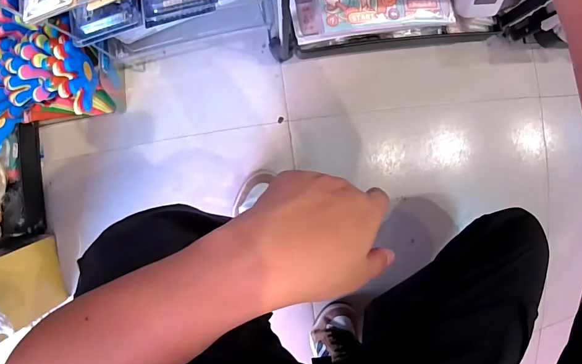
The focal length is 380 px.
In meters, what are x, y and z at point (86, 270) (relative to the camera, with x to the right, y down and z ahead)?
(-0.172, 0.074, 0.282)

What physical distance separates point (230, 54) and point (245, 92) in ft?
0.288

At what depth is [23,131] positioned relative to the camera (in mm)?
660

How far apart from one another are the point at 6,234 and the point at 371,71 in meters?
0.877

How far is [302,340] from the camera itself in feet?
2.511

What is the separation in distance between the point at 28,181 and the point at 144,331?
0.703 m

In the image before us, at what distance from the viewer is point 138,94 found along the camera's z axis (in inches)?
29.45

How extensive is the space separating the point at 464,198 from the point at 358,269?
0.642 meters

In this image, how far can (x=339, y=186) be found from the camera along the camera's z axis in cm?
26.8

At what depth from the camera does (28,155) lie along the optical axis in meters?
0.686

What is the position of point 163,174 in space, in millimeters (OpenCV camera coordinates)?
(-270, -16, 774)

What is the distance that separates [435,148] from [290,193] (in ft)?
2.009

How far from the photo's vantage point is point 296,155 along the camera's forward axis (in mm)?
763

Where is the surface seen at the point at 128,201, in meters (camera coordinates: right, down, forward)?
(-0.350, 0.042, 0.771)

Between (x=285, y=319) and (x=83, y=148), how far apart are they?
58.8 cm

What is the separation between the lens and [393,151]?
2.491ft

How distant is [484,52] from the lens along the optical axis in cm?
74.1

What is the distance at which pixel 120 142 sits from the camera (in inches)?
29.84
